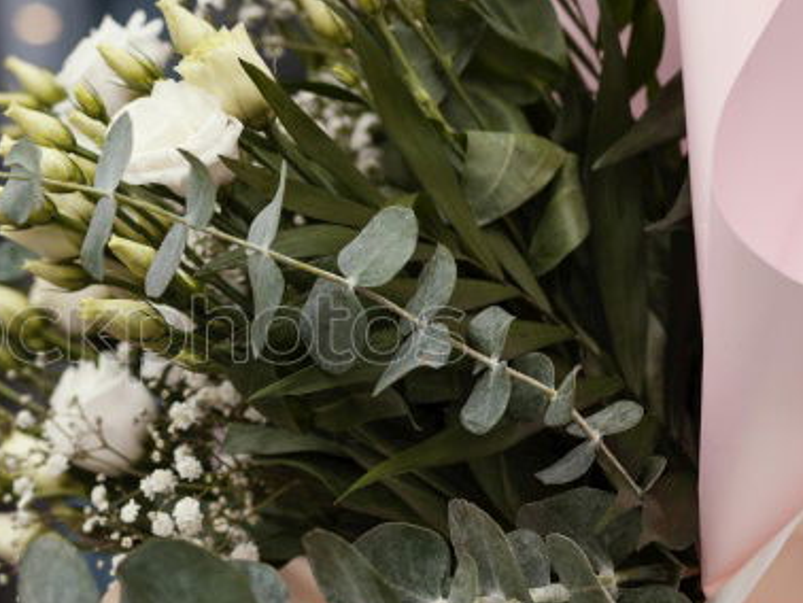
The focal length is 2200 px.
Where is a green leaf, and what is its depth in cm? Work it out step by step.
Position in the image: (434, 455)
Endpoints: (340, 495), (517, 432)
Span in pixels = √((517 − 340)² + (495 − 432)²) = 188 px
Physical span ≈ 6.7 cm
Depth = focal length × physical span / span in pixels = 2200 × 6.7 / 188 = 78.4 cm
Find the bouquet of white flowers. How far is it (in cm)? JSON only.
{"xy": [317, 336], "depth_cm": 74.8}
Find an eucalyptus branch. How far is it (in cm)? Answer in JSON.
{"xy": [351, 287], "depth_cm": 72.3}
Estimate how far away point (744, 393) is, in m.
0.732
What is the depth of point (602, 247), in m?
0.807
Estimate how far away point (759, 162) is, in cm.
72.0
